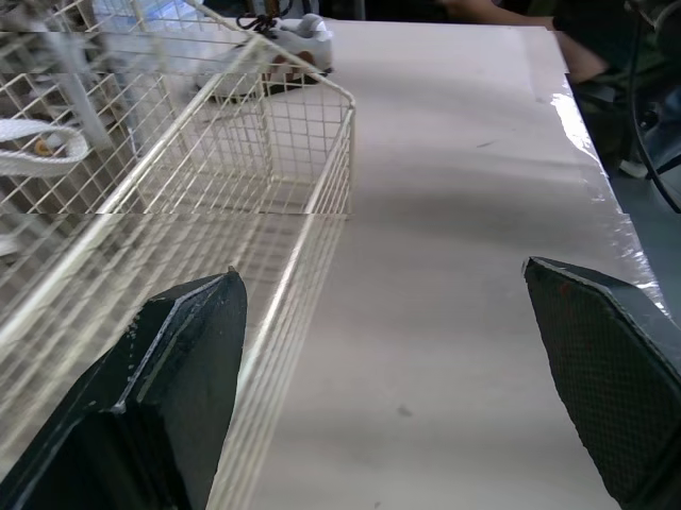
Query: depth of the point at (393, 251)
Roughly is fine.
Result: ~322 mm
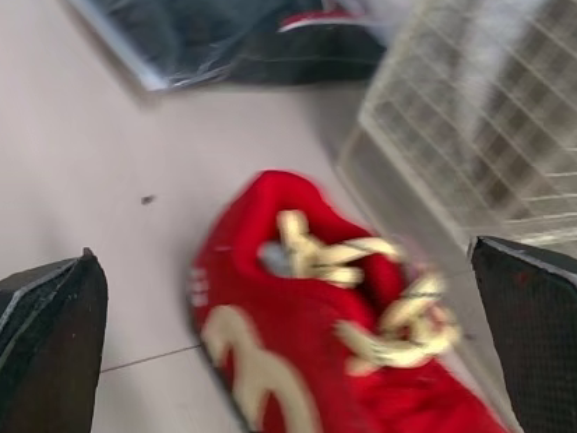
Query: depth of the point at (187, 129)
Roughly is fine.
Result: ~264 mm
